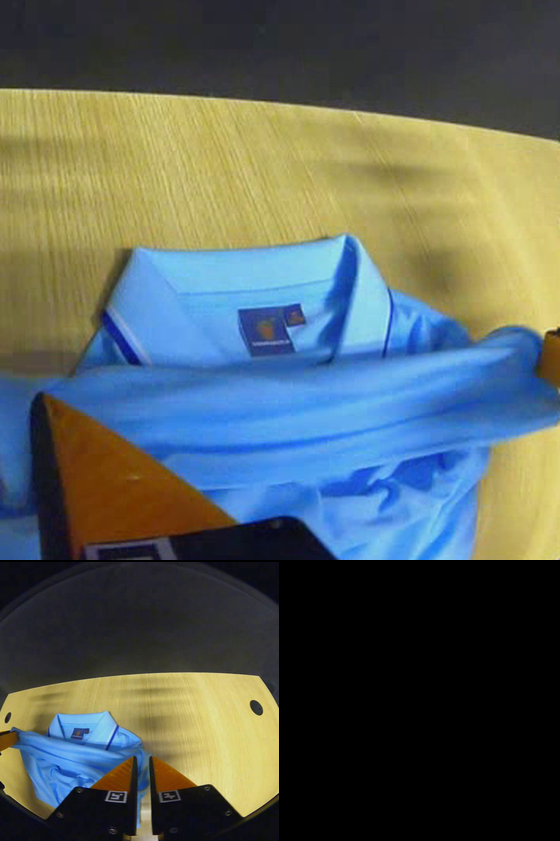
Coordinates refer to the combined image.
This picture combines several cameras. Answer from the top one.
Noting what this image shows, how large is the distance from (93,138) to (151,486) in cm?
23.7

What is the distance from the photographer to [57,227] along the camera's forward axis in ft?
0.778

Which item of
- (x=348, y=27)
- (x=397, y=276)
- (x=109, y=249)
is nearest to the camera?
(x=109, y=249)

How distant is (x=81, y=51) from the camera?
9.65 inches

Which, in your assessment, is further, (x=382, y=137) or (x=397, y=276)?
(x=382, y=137)

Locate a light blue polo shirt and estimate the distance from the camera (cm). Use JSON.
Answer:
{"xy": [254, 394], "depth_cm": 23.7}

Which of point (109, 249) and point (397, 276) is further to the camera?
point (397, 276)

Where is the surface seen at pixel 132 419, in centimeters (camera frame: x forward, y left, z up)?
(20.3, 5.7, -6.8)

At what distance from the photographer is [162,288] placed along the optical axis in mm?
246

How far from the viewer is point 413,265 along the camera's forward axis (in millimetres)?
370

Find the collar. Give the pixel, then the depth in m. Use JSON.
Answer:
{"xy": [254, 291], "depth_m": 0.278}

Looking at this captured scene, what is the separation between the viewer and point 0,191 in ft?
0.746

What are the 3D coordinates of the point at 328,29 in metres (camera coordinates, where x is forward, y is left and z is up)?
(0.300, -0.049, 0.174)

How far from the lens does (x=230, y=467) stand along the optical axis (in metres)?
0.221

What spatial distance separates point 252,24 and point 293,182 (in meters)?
0.116

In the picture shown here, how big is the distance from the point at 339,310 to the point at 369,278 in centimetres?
3.0

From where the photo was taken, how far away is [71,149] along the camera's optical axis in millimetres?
261

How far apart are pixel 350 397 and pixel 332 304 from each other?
0.209 ft

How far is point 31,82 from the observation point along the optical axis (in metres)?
0.256
